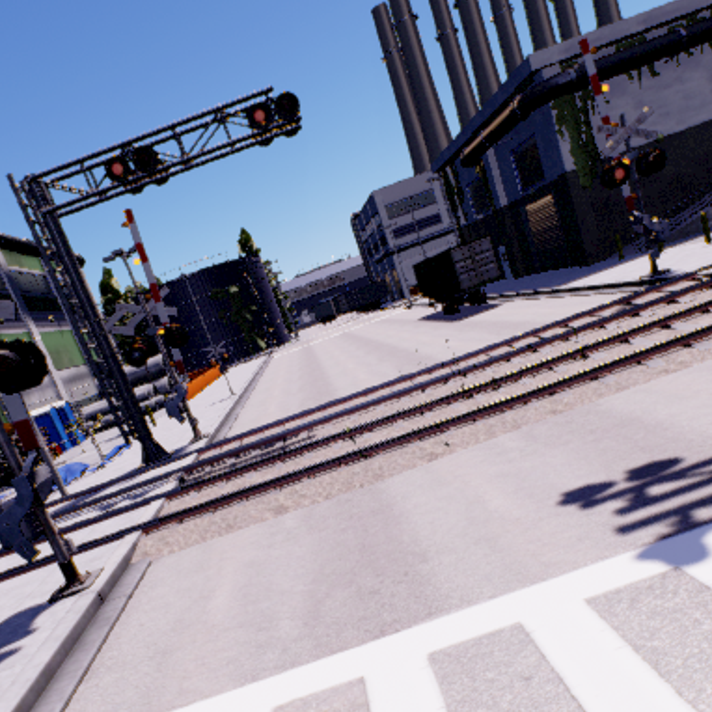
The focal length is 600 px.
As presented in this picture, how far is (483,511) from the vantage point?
7.27m

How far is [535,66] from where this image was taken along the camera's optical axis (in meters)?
32.3

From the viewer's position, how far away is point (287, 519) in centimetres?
944

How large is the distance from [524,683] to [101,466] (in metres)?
20.3

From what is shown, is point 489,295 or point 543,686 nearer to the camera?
point 543,686

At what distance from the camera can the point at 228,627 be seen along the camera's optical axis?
635 centimetres

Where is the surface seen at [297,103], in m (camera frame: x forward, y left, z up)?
(17.48, 1.64, 6.65)

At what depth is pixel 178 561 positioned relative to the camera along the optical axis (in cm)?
911

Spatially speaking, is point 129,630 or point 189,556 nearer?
point 129,630

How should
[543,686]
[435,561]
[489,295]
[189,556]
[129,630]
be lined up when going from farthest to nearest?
[489,295]
[189,556]
[129,630]
[435,561]
[543,686]

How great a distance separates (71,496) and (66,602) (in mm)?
9578

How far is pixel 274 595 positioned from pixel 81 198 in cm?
1445

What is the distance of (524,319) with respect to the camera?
77.2ft

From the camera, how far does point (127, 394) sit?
1799 centimetres

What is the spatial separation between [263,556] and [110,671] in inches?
101

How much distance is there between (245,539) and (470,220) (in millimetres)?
44483

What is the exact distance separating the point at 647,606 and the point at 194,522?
7.94 meters

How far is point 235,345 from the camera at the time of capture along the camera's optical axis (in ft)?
253

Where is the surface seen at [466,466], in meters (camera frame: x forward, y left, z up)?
(9.11, -1.70, -1.76)

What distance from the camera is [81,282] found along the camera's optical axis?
17732 mm

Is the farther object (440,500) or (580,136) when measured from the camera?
(580,136)

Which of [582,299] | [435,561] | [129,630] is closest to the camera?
[435,561]

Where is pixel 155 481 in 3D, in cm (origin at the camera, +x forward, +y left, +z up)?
(1501, 524, -333)
